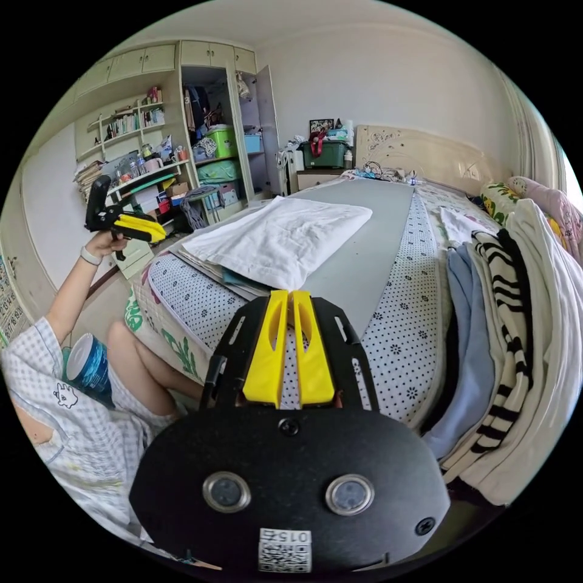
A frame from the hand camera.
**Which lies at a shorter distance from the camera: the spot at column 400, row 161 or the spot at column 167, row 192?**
spot at column 400, row 161

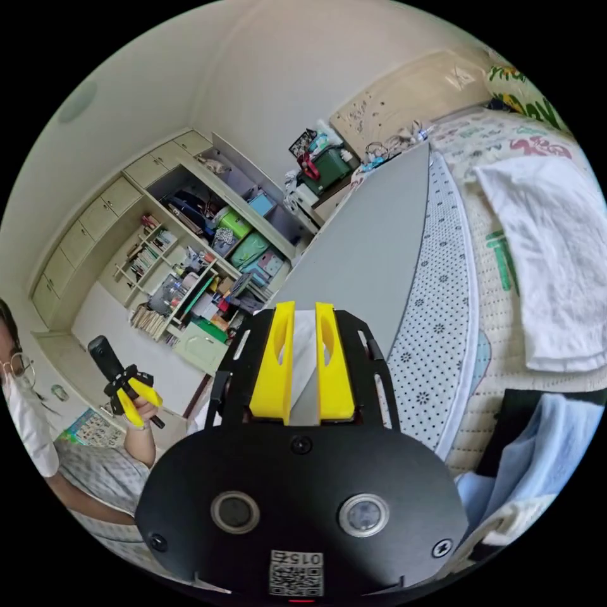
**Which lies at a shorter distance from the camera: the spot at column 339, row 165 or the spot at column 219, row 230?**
spot at column 339, row 165

